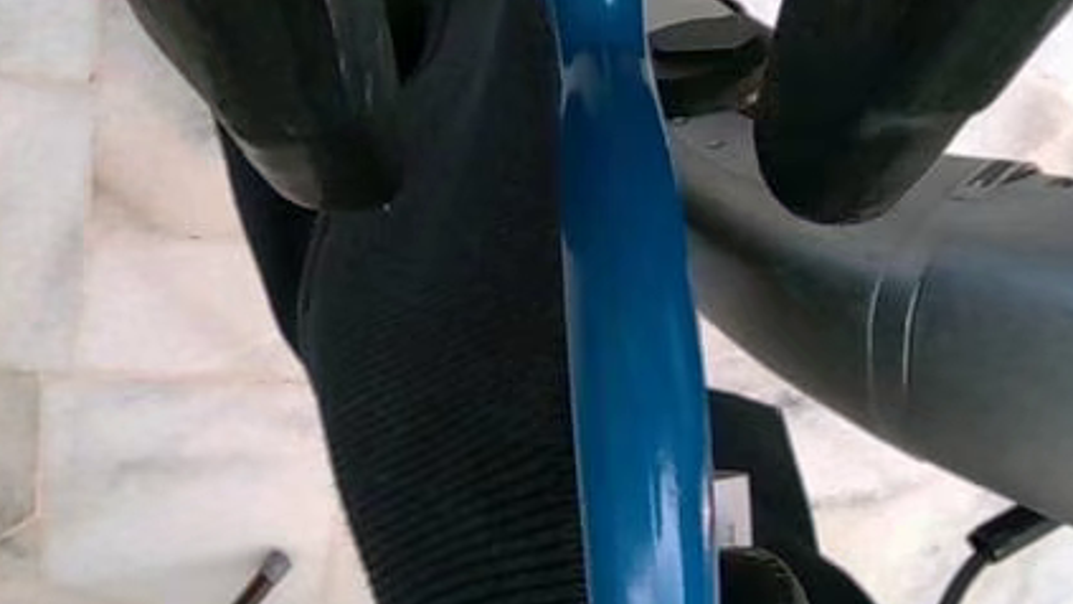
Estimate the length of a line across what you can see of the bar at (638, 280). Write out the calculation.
Actual size: about 1.1 cm
Edge pixels: (565, 287), (689, 276)
Apparent size = sqrt((689 - 565)^2 + (287 - 276)^2) = 124 px
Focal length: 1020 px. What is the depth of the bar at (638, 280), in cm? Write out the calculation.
Distance = focal length * actual size / apparent size = 1020 * 1.1 / 124 = 9.0 cm
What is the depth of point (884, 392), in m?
0.292
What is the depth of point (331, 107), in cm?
8.3
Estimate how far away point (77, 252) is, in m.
0.813
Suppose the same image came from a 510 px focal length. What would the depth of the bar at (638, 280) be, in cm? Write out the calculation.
Distance = focal length * actual size / apparent size = 510 * 1.1 / 124 = 4.5 cm
